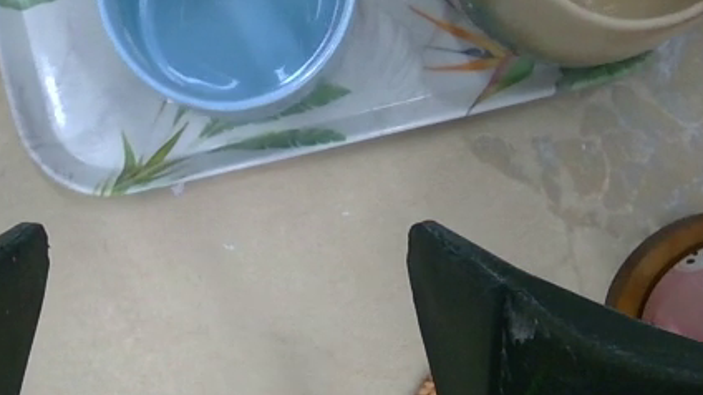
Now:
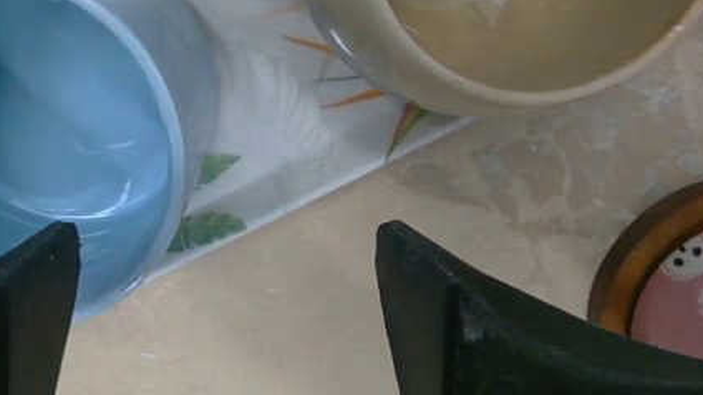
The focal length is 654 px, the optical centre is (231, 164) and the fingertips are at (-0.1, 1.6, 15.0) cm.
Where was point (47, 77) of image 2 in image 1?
out of view
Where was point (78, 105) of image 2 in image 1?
[246, 14]
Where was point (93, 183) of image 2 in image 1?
[233, 79]
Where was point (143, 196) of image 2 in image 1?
[265, 99]
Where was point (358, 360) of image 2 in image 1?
[399, 299]
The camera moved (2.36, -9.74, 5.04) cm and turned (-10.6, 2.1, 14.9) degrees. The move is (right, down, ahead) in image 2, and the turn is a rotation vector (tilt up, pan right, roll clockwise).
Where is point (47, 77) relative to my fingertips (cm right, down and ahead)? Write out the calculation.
In image 1: out of view, so can't triangulate
Depth ≈ 22.5 cm
Right of the camera = (x - centre x) × depth / focal length = (47 - 231) × 22.5 / 654 = -6.3 cm
Down from the camera = (y - centre y) × depth / focal length = (77 - 164) × 22.5 / 654 = -3.0 cm
Offset = (right, down, depth) - fingertips = (-6.3, -3.0, 22.5) - (-0.1, 1.6, 15.0) = (-6.2, -4.6, 7.5) cm
Between the fingers? no
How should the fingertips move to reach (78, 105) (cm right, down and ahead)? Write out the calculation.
In image 1: (246, 14)
Lens distortion: small
With the camera's turn undone = (246, 14) rotated by (10.6, -2.1, -14.9) degrees = (164, -115)
Shift in y = -115 - 105 = -220 px
Pixels from centre = -115 - 164 = -279 px
Depth = (focal length × move down - pixels from centre × move ahead) / shift = (654 × (-9.74) - (-279) × 5.04) / (-220) = (-6369.96 - (-1406.16)) / (-220) = -4963.8 / (-220) = 22.6 cm
Right of the camera = (x - centre x) × depth / focal length = (78 - 231) × 22.6 / 654 = -5.3 cm
Down from the camera = (y - centre y) × depth / focal length = (105 - 164) × 22.6 / 654 = -2.0 cm
Offset = (right, down, depth) - fingertips = (-5.3, -2.0, 22.6) - (-0.1, 1.6, 15.0) = (-5.2, -3.6, 7.6) cm
Between the fingers? no
